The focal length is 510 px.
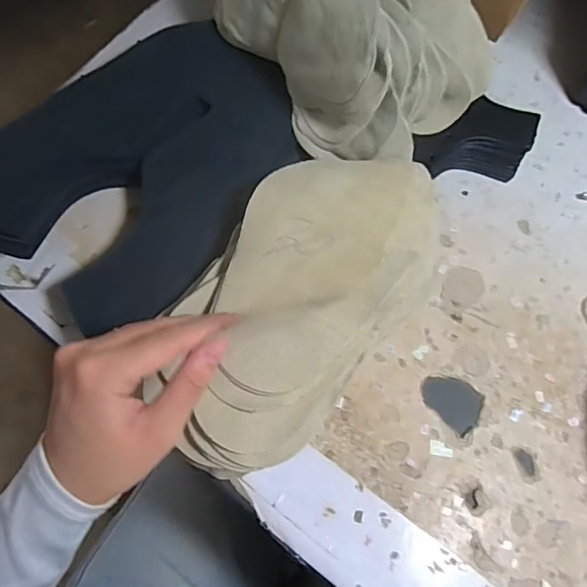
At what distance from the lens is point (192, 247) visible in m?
0.361

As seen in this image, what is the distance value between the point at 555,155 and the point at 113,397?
41.0 centimetres

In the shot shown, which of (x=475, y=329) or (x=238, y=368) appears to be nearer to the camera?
(x=238, y=368)

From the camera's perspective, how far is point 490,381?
380 millimetres

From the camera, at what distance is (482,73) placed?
0.392 m

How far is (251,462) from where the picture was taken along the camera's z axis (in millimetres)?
306

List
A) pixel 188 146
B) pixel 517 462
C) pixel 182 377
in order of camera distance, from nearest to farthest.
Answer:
pixel 182 377 < pixel 517 462 < pixel 188 146

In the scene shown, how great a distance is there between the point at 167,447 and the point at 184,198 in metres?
0.199

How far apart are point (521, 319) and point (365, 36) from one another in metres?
0.229

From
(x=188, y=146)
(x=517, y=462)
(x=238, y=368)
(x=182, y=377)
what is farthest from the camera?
(x=188, y=146)

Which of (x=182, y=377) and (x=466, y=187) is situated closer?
(x=182, y=377)

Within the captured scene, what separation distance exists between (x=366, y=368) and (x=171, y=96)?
0.879 ft

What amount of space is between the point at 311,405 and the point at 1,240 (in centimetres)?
27.9

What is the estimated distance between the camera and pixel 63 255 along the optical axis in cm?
39.5

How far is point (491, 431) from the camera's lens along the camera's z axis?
36.4 cm

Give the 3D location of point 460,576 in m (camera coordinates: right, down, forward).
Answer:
(0.102, 0.175, 0.328)

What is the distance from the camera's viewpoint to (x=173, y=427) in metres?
0.250

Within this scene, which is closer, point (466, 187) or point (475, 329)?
point (475, 329)

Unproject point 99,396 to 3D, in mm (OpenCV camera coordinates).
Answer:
(-90, 48, 231)

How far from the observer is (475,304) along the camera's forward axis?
398mm

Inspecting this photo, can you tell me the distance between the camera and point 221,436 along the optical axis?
30.2cm

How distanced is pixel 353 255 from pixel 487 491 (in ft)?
0.585

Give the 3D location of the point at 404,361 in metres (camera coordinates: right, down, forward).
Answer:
(0.079, 0.049, 0.379)
